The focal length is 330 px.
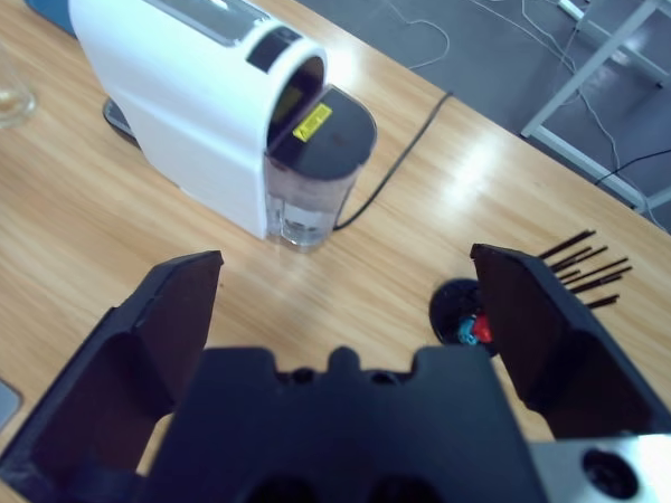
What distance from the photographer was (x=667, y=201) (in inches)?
68.49

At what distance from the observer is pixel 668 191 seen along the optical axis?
1.566 metres

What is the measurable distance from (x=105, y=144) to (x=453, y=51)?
1.996 meters

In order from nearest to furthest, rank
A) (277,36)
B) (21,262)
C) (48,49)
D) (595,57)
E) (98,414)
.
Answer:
(98,414) < (277,36) < (21,262) < (48,49) < (595,57)

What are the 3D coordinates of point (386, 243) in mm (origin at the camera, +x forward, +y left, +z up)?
(455, -70, 11)

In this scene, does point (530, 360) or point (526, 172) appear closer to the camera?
point (530, 360)

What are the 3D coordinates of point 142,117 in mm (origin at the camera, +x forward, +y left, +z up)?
(333, 187, 130)

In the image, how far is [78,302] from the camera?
0.356 metres

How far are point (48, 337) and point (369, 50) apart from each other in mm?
626

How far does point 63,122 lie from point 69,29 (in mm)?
168

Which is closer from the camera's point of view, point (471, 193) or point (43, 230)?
point (43, 230)

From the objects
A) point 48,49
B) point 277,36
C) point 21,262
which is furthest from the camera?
point 48,49

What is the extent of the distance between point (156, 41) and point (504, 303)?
0.968ft

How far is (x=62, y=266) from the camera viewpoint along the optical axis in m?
0.368

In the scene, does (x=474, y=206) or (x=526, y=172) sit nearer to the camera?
(x=474, y=206)

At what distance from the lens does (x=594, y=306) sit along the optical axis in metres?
0.257

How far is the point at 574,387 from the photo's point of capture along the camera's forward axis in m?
0.072

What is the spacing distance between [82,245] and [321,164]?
0.985ft

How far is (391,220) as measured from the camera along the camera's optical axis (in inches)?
18.51

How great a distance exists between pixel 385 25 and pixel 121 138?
187.6 cm

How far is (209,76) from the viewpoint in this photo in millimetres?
251

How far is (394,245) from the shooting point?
1.494ft

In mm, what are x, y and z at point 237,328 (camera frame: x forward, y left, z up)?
(375, 111, -87)
